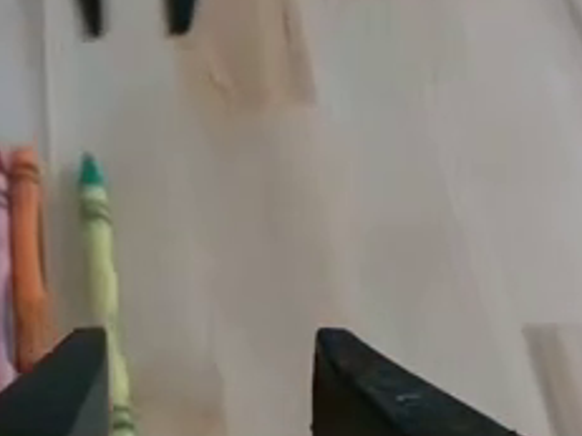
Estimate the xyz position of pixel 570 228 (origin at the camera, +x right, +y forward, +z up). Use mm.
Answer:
(83, 266, -3)

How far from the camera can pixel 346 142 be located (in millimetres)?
265

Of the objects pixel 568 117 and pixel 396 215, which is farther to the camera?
pixel 568 117

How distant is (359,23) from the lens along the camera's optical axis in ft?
0.951

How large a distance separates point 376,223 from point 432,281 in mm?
23

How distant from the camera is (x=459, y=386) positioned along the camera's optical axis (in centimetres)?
23.4

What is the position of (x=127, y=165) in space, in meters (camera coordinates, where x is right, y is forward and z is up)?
(-0.050, 0.246, 0.016)

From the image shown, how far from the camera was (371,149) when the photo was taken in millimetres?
266

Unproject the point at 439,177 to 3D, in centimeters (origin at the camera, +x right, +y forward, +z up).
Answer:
(4.4, 26.6, 1.2)

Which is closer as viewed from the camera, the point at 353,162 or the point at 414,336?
the point at 414,336

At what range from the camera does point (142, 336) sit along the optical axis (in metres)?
0.221

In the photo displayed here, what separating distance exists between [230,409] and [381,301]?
5.5cm

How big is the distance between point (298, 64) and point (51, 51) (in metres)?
0.081

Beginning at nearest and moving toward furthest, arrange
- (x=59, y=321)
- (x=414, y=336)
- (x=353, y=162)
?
(x=59, y=321) → (x=414, y=336) → (x=353, y=162)

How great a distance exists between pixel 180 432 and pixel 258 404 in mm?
22

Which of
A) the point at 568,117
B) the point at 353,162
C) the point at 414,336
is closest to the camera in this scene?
the point at 414,336

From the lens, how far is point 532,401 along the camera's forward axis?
0.776ft

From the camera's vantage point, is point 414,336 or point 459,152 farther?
point 459,152

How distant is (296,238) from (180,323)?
0.044m

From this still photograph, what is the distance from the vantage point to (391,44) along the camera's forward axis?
288 millimetres

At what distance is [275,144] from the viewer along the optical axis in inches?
10.21

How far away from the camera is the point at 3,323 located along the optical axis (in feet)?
0.691

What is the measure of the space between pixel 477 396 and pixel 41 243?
0.420 ft
